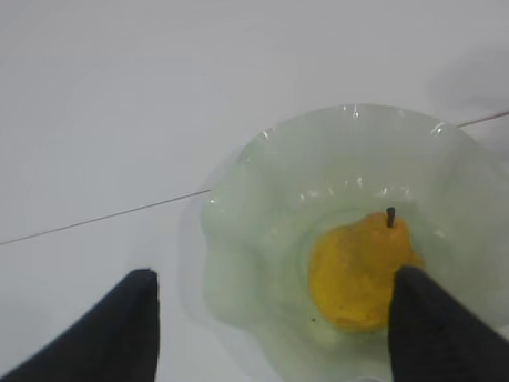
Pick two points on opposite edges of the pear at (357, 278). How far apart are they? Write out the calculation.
Actual size: about 7.1 cm
Opposite edges: (312, 296), (417, 255)
Size in pixels = sqrt((417 - 312)^2 + (296 - 255)^2) = 113 px
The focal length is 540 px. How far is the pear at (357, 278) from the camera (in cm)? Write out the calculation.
Depth = focal length * actual size / size in pixels = 540 * 7.1 / 113 = 33.9 cm
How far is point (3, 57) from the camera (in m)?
0.626
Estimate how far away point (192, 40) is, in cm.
59.9
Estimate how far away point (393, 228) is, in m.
0.319
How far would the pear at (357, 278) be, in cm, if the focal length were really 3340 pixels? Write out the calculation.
Depth = focal length * actual size / size in pixels = 3340 * 7.1 / 113 = 209.9 cm
